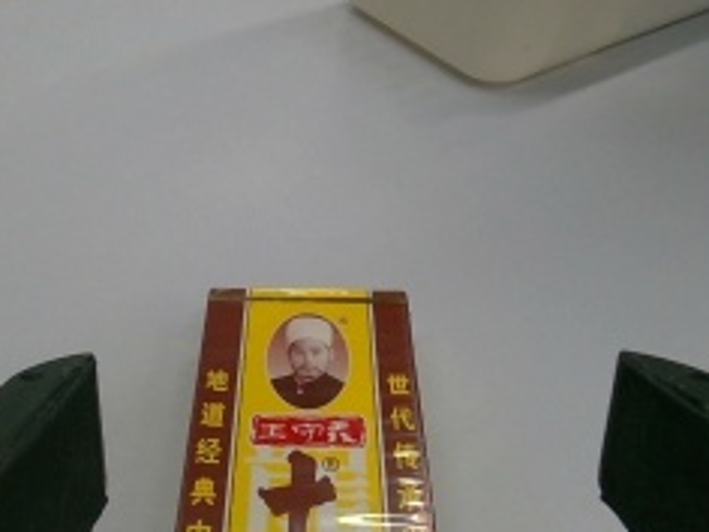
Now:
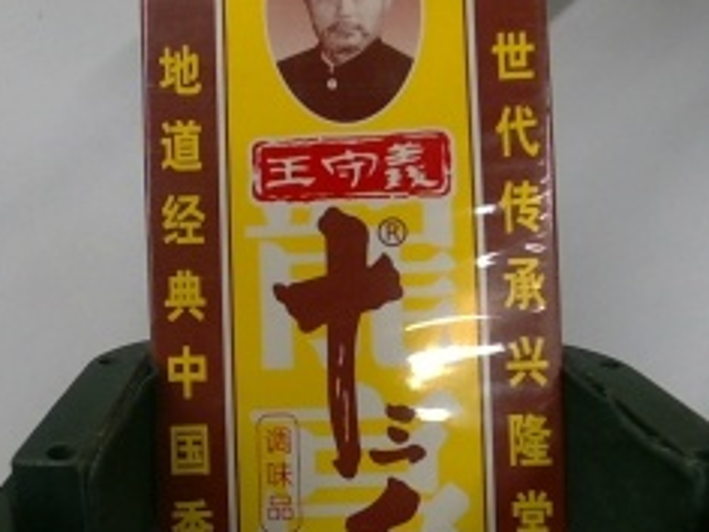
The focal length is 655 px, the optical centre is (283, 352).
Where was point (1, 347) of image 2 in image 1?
[163, 164]
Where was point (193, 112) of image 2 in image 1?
moved
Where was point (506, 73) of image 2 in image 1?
moved
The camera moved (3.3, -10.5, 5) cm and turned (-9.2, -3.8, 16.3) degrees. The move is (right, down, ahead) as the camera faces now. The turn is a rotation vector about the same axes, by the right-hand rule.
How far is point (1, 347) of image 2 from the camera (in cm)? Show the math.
Match in image 1: (163, 164)
Lens distortion: small
With the camera's turn undone = (163, 164) rotated by (9.2, 3.8, -16.3) degrees = (136, 86)
Disparity in y = 86 - 347 = -261 px
Pixels from centre = 86 - 352 = -266 px
Depth = (focal length × move down - pixels from centre × move ahead) / disparity = (655 × (-10.5) - (-266) × 5) / (-261) = (-6877.5 - (-1330)) / (-261) = -5547.5 / (-261) = 21.3 cm
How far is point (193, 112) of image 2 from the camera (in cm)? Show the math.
Match in image 1: it moved, so can't triangulate
Depth by eye ≈ 8.4 cm
